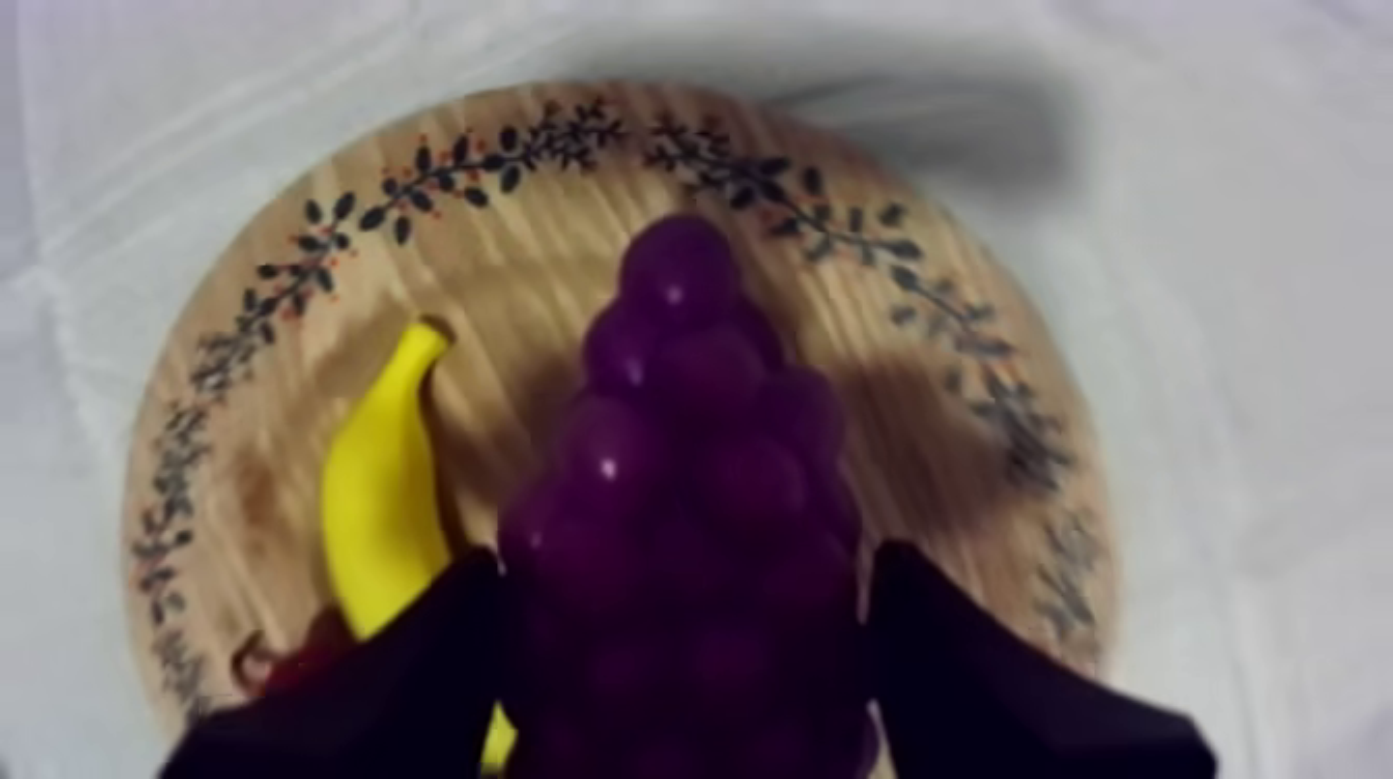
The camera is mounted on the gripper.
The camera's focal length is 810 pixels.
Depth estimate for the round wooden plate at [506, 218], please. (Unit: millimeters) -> roughly 205 millimetres
